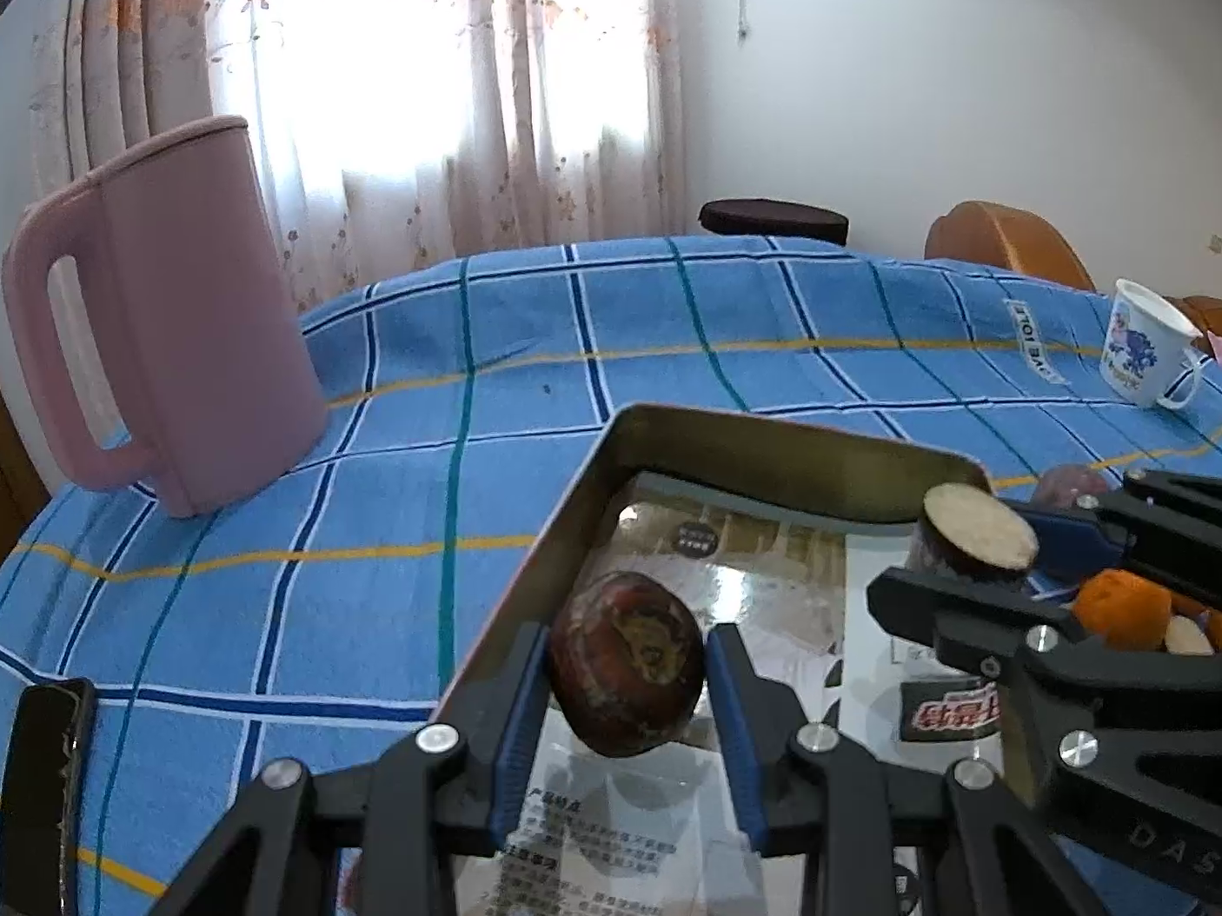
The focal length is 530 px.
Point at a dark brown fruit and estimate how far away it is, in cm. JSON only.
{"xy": [626, 645], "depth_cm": 10.7}
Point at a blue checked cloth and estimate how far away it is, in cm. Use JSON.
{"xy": [302, 621], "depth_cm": 17.6}
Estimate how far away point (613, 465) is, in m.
0.21
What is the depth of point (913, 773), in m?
0.07
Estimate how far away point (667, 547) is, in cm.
20.5
